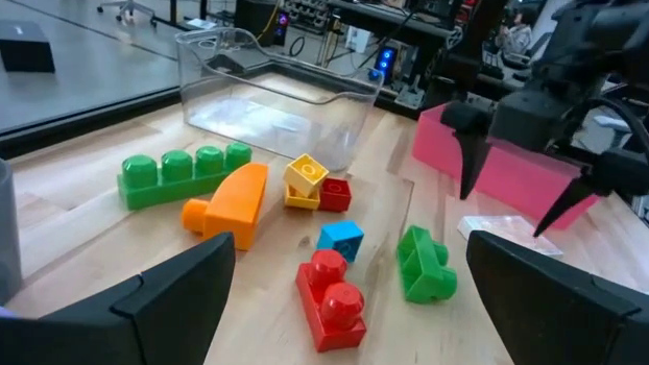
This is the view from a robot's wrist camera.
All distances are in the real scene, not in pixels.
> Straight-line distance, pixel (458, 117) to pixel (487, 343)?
approx. 21.1 cm
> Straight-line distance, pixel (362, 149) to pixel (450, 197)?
approx. 14.4 cm
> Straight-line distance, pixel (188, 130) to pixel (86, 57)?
approx. 305.7 cm
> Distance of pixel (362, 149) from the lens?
approx. 51.1 cm
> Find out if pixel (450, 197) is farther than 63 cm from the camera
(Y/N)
N
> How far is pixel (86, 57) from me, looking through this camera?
approx. 273.6 cm
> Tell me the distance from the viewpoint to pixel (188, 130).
approx. 43.1 cm
